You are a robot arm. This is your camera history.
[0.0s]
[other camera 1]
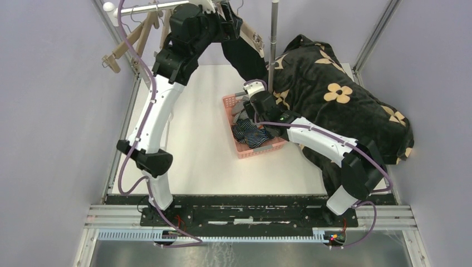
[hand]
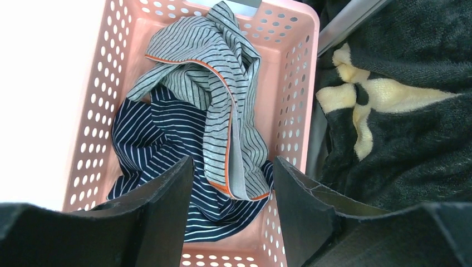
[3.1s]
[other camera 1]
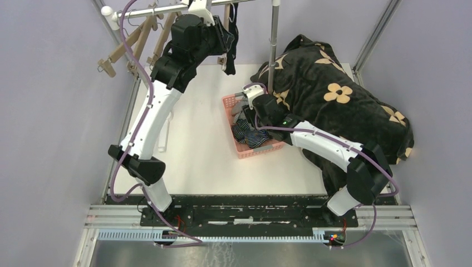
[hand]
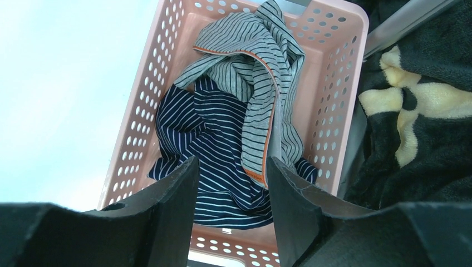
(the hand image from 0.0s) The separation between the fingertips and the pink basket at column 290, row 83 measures 174 mm.
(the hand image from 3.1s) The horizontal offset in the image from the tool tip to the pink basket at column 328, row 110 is 110 mm right.
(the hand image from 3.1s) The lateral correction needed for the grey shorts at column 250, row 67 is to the right.
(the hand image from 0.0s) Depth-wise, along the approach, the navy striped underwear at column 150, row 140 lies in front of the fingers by 81 mm.
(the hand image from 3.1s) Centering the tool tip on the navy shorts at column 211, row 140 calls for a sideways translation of 24 mm left.
